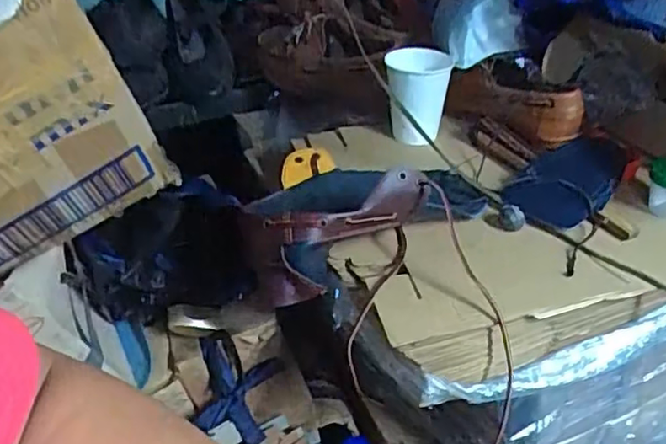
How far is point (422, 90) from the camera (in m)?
0.675
